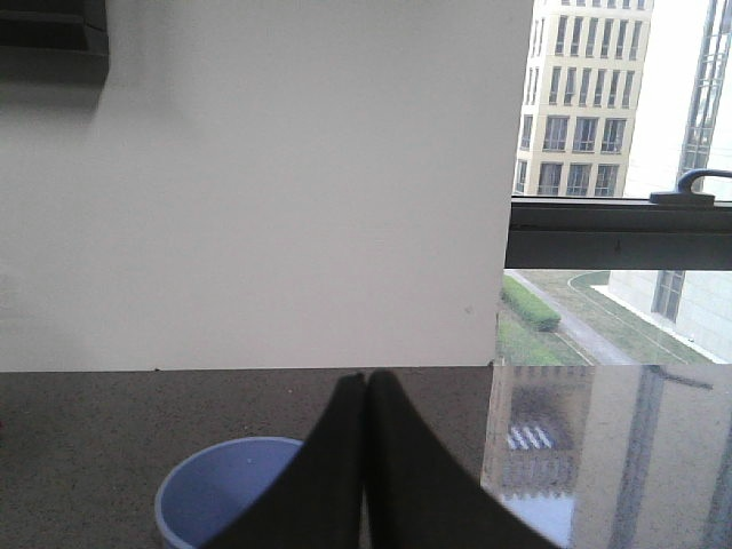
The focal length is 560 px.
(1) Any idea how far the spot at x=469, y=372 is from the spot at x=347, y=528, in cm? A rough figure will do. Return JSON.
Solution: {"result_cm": 57}
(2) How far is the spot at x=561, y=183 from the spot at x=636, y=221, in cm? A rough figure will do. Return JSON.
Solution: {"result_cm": 20}
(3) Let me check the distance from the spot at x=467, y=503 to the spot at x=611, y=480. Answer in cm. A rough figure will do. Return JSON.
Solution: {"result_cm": 44}
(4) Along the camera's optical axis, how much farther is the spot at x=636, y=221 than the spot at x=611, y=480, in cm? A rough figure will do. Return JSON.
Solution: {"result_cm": 50}
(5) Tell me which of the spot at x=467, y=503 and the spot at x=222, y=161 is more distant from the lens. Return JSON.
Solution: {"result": "spot at x=222, y=161"}
